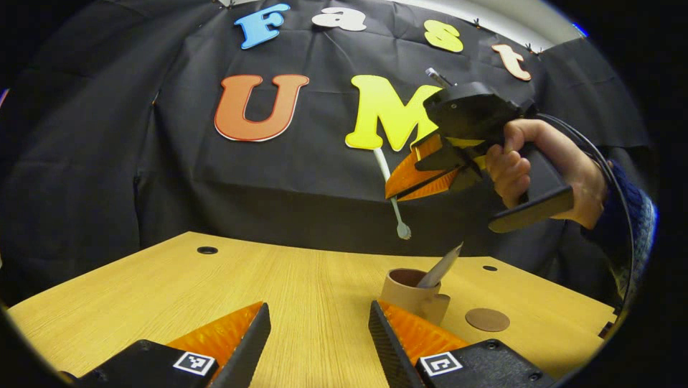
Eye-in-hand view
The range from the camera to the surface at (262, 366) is 15 centimeters.
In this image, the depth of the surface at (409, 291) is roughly 23 centimeters.
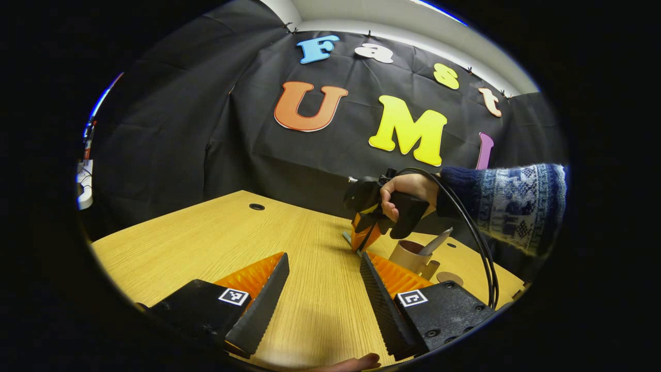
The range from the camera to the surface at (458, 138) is 56 centimeters.
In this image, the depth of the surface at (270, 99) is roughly 59 centimeters.
